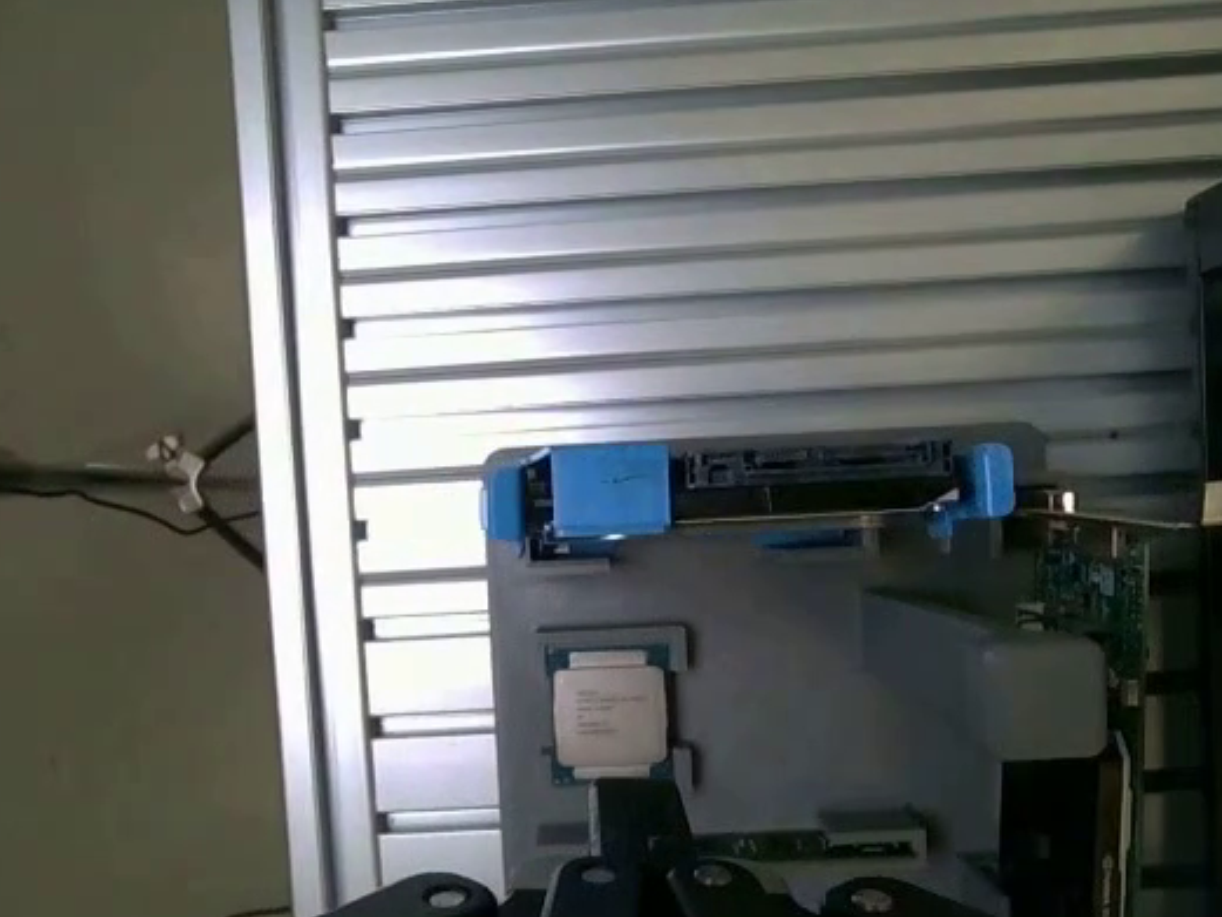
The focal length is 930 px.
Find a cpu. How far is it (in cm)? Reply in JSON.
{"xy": [608, 716], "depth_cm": 34.5}
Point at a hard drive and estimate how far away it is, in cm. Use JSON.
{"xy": [751, 474], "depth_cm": 20.8}
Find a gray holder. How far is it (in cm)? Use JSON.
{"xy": [822, 725], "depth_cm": 35.8}
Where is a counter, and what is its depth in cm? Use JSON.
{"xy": [751, 209], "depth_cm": 35.7}
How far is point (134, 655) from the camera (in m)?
1.217
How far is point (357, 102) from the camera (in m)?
0.358
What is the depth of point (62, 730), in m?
1.231
